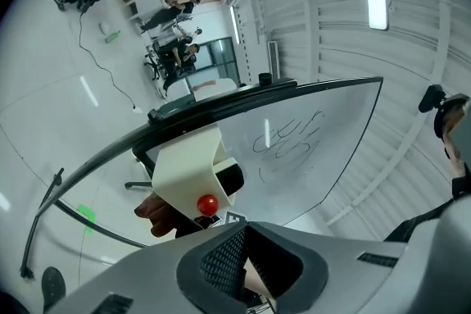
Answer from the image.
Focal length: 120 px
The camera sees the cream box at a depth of 144 mm.
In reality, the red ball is 29 mm wide.
